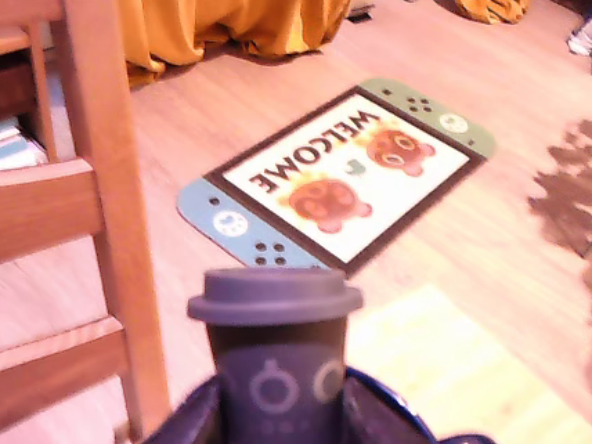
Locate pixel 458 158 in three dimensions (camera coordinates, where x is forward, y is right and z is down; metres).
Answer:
(1.612, 0.405, -0.158)

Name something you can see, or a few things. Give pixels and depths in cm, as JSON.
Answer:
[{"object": "welcome mat", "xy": [339, 172], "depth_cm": 150.2}]

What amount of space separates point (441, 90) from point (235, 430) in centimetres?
182.4

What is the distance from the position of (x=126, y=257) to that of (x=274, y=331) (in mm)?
310

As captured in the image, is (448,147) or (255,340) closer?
(255,340)

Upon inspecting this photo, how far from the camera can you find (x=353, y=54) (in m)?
1.908

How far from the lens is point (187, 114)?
62.39 inches

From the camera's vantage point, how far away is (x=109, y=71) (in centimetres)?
33.7

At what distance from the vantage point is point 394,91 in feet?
5.878

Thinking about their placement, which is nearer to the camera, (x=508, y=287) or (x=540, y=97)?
(x=508, y=287)

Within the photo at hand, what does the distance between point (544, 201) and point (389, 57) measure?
0.664m

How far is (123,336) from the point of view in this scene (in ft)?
1.441

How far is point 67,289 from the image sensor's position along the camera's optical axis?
44.79 inches

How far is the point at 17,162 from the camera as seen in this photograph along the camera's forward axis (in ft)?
3.860

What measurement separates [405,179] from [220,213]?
1.533 feet

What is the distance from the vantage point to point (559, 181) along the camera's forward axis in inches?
63.70

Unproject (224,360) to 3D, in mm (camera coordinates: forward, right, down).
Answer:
(119, -14, 27)

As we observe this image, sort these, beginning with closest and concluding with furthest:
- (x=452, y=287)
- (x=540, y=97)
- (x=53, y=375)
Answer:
1. (x=53, y=375)
2. (x=452, y=287)
3. (x=540, y=97)
